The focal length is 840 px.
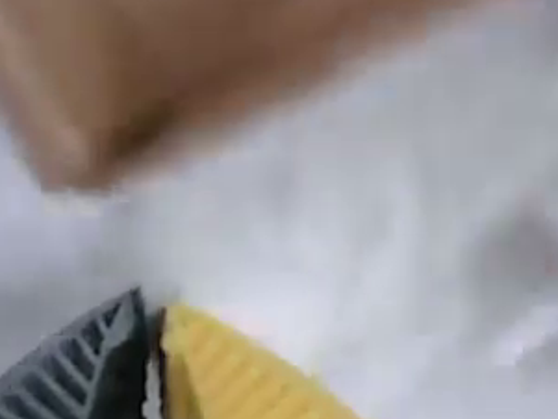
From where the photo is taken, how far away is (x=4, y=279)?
142 millimetres

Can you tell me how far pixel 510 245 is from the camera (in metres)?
0.158

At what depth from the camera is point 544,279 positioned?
0.520ft

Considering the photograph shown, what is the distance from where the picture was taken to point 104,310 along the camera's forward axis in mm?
130

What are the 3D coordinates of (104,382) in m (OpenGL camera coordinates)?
(-0.023, -0.023, -0.112)

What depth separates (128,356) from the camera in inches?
4.76

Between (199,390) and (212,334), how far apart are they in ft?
0.047

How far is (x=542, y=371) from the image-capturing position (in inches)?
6.32

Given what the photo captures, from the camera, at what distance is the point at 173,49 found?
0.465ft

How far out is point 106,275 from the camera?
14.3cm

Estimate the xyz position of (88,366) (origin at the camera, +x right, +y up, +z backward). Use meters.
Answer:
(-0.027, -0.022, -0.115)

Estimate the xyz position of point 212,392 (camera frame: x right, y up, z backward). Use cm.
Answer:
(-0.9, -2.5, -11.4)

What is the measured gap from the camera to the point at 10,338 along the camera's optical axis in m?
0.143
